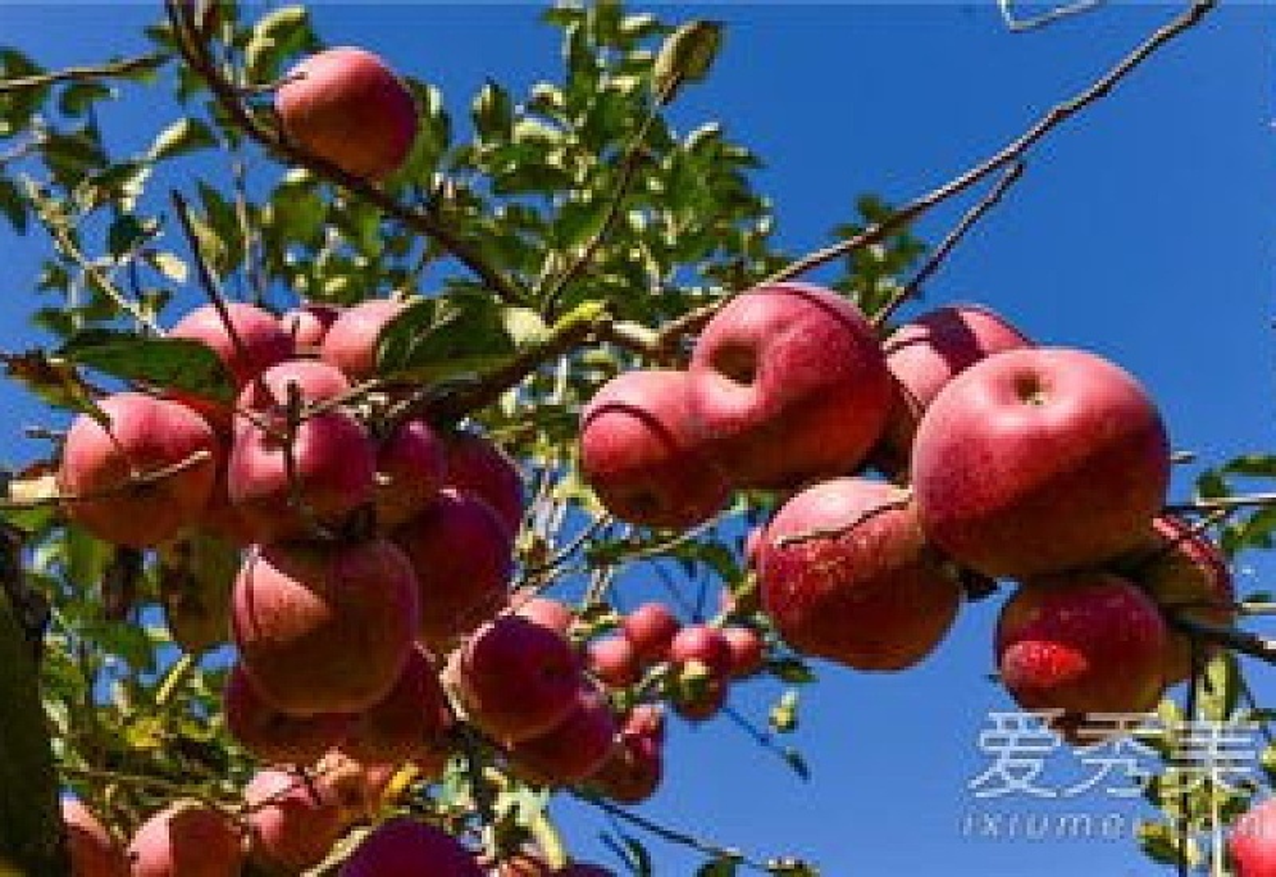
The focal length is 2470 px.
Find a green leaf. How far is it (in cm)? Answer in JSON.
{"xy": [152, 361], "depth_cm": 93.1}
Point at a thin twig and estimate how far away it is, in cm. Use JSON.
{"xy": [949, 243], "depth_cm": 89.3}
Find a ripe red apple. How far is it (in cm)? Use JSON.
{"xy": [1040, 463], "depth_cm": 85.2}
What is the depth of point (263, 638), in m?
0.97
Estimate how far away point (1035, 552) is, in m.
0.84
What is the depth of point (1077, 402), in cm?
85.8
